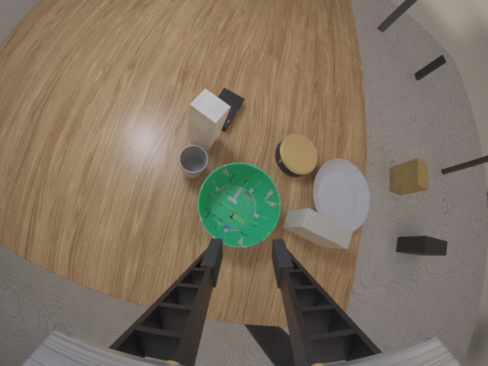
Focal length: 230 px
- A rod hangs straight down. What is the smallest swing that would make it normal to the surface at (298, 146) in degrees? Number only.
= 0
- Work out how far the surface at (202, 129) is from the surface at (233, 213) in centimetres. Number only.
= 15.7
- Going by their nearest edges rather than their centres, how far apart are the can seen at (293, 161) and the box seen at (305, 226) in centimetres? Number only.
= 7.0
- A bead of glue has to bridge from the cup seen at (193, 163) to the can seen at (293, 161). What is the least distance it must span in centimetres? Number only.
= 14.2
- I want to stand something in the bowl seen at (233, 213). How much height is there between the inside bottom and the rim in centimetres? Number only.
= 5.4
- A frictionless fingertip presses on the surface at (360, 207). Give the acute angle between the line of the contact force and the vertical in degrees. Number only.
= 31
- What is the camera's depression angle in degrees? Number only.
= 71
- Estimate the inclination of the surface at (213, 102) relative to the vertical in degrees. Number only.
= 90
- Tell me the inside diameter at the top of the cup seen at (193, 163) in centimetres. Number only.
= 4.4
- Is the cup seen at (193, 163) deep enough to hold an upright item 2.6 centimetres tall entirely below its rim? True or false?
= True
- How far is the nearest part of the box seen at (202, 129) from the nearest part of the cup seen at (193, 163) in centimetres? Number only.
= 1.9
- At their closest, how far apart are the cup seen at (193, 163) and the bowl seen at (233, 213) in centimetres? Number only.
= 1.5
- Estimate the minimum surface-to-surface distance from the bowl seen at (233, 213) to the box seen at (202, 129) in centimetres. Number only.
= 4.9
